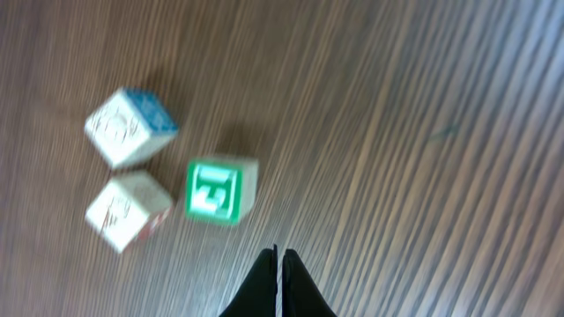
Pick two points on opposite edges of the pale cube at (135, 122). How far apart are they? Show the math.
Physical span ≈ 4.3 cm
Opposite edges: (98, 150), (161, 103)
Apparent span = √((161 − 98)² + (150 − 103)²) = 79 px
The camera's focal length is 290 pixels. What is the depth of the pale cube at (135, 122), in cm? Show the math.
Distance from the camera = focal length × physical span ÷ apparent span = 290 × 4.3 ÷ 79 = 15.8 cm
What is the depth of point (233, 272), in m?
0.180
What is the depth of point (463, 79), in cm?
14.6
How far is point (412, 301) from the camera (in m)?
0.162
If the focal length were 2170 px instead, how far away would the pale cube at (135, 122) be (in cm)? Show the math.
Distance from the camera = focal length × physical span ÷ apparent span = 2170 × 4.3 ÷ 79 = 118.1 cm
